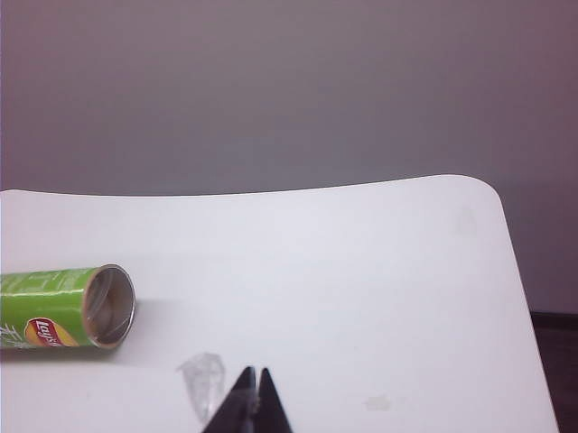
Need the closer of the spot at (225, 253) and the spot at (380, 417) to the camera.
the spot at (380, 417)

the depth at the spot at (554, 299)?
961 millimeters

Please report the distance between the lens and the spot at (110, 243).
479 millimeters

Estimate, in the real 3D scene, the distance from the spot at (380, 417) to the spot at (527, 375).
102 millimeters

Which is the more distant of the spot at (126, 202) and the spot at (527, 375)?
the spot at (126, 202)

